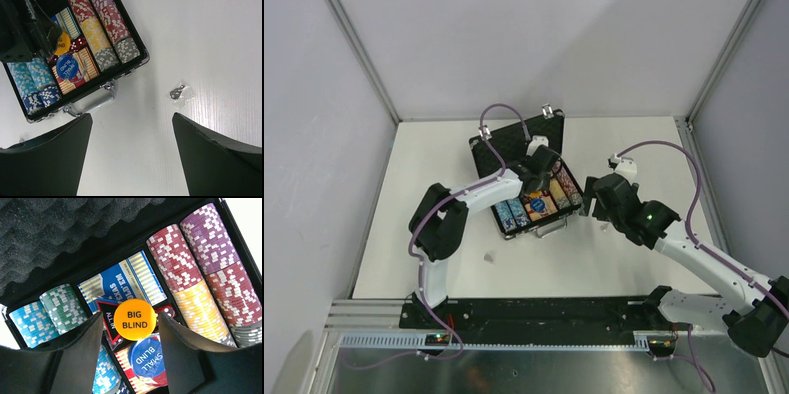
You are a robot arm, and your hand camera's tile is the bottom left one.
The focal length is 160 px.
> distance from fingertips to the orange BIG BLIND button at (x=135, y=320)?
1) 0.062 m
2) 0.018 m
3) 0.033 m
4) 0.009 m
3) 0.033 m
